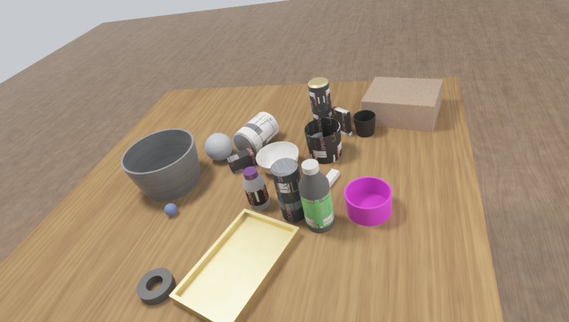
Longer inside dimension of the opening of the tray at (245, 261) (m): 0.213
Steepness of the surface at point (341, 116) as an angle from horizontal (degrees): 89
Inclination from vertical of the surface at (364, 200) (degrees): 90
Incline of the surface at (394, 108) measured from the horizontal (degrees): 90
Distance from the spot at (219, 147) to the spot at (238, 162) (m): 0.067
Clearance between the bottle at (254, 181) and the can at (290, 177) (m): 0.042
